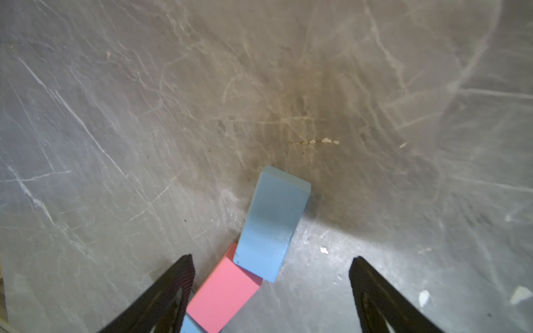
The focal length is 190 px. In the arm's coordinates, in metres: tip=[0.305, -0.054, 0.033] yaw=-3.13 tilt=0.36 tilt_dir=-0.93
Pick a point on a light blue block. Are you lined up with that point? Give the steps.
Light blue block: at (272, 222)
Going straight down, the gripper lands at: (273, 248)
Gap right in the image ≈ 0.000 m
Gap up in the image ≈ 0.016 m
Image right, in the arm's axes = (cos(yaw), sin(yaw)) = (cos(-3.13), sin(-3.13)) = (-1.000, -0.012)
Image up, in the arm's axes = (-sin(yaw), cos(yaw)) = (0.012, -1.000)
Move = gap right * image right + gap up * image up = 0.000 * (-1.000, -0.012) + 0.016 * (0.012, -1.000) = (0.000, -0.016) m
New position = tip + move = (0.305, -0.054) + (0.000, -0.016) = (0.305, -0.070) m
Distance to move = sqrt(0.000^2 + (-0.016)^2) = 0.016 m
Lined up (within 0.02 m)? 0.016 < 0.02, so yes
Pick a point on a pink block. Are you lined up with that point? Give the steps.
Pink block: at (221, 297)
Going straight down, the gripper lands at: (273, 248)
Gap right in the image ≈ -0.035 m
Gap up in the image ≈ -0.041 m
Image right, in the arm's axes = (cos(yaw), sin(yaw)) = (cos(-3.13), sin(-3.13)) = (-1.000, -0.012)
Image up, in the arm's axes = (-sin(yaw), cos(yaw)) = (0.012, -1.000)
Move = gap right * image right + gap up * image up = -0.035 * (-1.000, -0.012) + (-0.041) * (0.012, -1.000) = (0.035, 0.041) m
New position = tip + move = (0.305, -0.054) + (0.035, 0.041) = (0.340, -0.013) m
Distance to move = sqrt(0.035^2 + 0.041^2) = 0.054 m
Lined up (within 0.02 m)? 0.054 >= 0.02, so no
